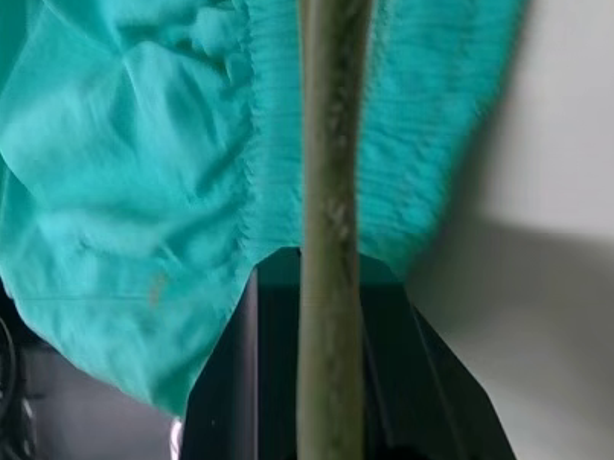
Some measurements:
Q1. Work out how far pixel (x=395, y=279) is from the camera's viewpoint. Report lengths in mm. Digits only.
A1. 74

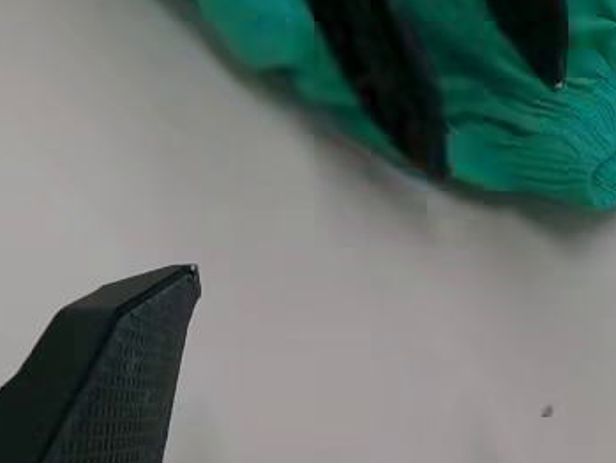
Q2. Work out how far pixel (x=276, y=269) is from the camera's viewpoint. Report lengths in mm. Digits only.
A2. 195

